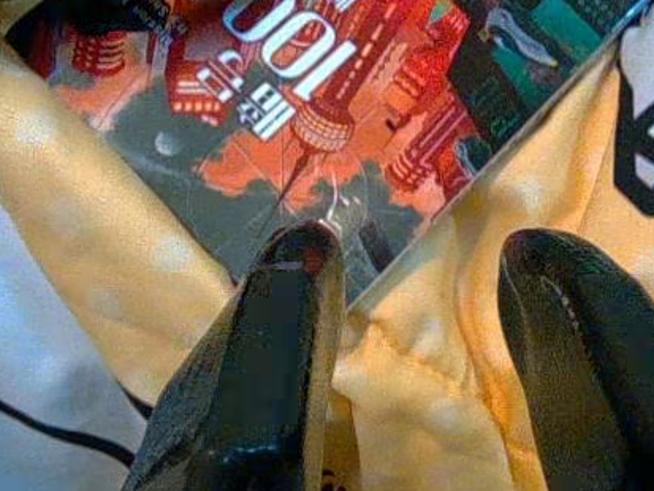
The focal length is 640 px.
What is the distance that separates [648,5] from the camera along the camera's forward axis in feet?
0.60

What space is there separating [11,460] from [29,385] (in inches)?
1.40

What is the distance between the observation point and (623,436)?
62mm

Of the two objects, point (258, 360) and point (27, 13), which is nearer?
point (258, 360)

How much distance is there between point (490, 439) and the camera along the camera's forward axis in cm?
19.9

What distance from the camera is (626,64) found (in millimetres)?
178

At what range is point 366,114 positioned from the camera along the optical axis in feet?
0.62

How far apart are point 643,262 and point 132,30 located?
0.17 meters

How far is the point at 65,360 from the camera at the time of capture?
8.27 inches

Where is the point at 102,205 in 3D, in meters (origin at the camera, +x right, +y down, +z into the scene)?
(-0.062, -0.012, 0.182)

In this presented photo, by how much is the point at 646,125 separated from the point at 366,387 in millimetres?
109

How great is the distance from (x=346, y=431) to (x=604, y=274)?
14.4 cm

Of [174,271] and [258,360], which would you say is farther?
[174,271]

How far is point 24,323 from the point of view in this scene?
205 millimetres

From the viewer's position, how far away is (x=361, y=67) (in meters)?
0.19

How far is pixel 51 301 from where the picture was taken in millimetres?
202

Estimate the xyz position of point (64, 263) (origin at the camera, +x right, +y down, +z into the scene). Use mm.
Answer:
(-74, 5, 187)

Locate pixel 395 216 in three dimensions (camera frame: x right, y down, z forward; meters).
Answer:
(0.020, -0.009, 0.185)

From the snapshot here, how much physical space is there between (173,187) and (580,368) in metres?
0.14

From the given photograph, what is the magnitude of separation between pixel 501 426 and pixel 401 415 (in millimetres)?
35
